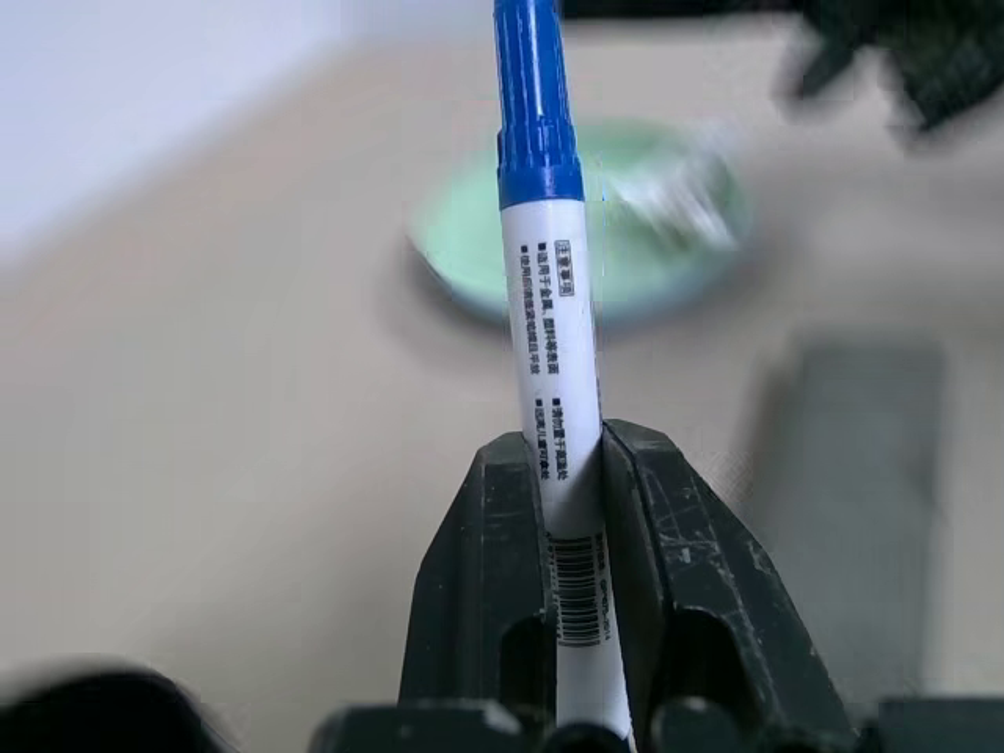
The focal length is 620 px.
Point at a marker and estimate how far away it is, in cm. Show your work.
Position in the image: (542, 196)
Opposite edges: (518, 372), (595, 365)
Apparent size = sqrt((595 - 518)**2 + (372 - 365)**2) = 77 px
Actual size ~ 1.2 cm
Depth = focal length * actual size / apparent size = 620 * 1.2 / 77 = 9.7 cm
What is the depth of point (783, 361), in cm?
28.8
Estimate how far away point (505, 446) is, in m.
0.089
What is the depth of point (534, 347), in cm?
9.4
